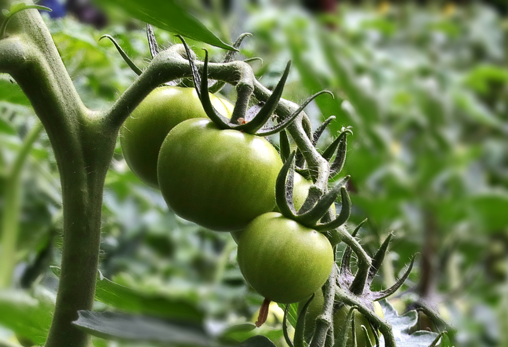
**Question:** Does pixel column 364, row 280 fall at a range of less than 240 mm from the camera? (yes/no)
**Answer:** No.

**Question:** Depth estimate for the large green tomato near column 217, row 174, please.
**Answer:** Roughly 371 mm.

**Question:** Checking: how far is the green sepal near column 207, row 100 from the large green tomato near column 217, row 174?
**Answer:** Roughly 36 mm.

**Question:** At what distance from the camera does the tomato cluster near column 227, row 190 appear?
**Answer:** Roughly 373 mm.

